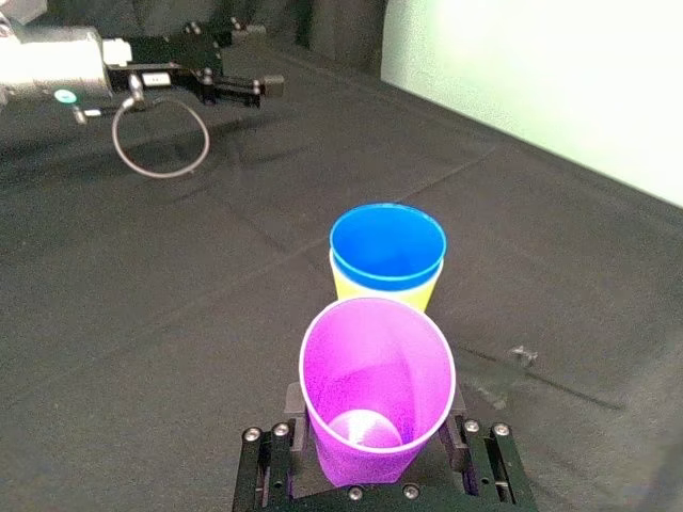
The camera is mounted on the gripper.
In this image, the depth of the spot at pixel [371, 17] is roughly 30.6 inches.
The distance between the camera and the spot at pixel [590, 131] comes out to 27.9 inches.
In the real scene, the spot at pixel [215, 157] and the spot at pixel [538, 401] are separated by 16.1 inches, point to point.
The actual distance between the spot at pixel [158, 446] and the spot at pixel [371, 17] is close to 31.3 inches.
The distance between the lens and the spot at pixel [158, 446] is 9.4 inches.
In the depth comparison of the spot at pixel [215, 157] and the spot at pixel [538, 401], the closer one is the spot at pixel [538, 401].
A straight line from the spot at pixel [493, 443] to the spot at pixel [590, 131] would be 28.6 inches long.
